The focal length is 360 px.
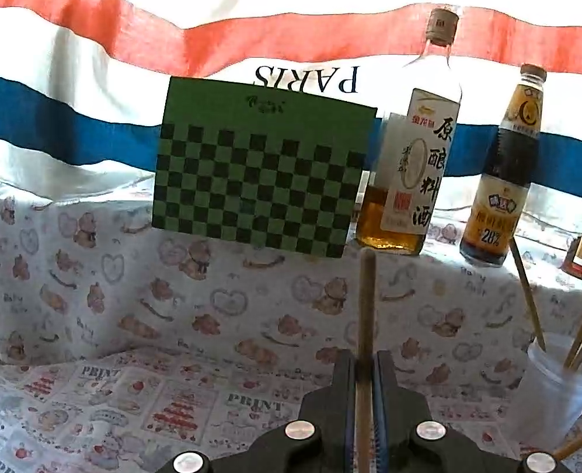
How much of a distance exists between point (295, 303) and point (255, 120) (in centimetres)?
17.0

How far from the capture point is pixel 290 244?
0.307 m

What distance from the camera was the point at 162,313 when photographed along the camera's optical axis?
344 millimetres

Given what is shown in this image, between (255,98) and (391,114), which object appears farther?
(391,114)

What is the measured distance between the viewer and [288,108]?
269 millimetres

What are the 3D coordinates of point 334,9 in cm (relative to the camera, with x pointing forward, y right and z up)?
(33.1, 3.5, 24.7)

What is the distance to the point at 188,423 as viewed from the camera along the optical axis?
0.886ft

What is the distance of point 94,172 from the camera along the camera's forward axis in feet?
1.170

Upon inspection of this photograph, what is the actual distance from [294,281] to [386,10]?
0.309m

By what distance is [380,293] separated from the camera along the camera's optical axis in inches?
13.13

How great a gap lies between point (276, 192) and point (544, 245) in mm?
414

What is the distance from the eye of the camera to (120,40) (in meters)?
0.309

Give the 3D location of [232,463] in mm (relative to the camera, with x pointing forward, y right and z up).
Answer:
(68, -15, -50)

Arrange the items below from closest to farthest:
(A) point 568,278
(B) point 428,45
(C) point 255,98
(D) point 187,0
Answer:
(C) point 255,98 < (B) point 428,45 < (D) point 187,0 < (A) point 568,278

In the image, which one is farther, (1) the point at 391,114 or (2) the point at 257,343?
(2) the point at 257,343

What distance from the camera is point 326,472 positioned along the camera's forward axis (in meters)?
0.064

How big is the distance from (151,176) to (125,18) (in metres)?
0.183

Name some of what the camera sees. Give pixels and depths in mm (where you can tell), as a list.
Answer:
- wooden chopstick (365, 310)
- clear plastic cup (553, 392)
- cooking wine bottle (416, 158): 312 mm
